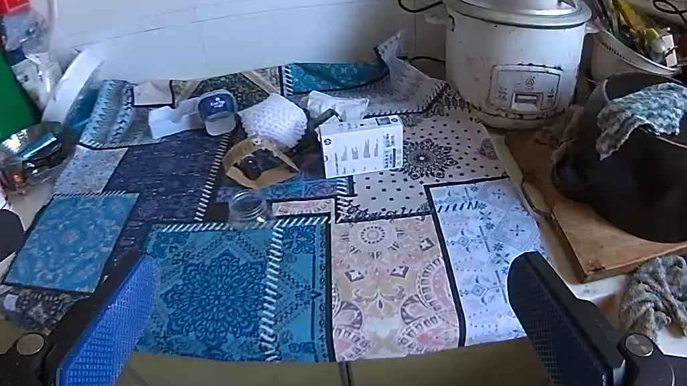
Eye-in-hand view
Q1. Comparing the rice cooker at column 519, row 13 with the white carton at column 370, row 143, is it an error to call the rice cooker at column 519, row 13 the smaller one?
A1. Yes.

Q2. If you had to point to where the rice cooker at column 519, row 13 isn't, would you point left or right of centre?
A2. Left.

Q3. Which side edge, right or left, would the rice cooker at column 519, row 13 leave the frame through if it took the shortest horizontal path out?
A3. Right.

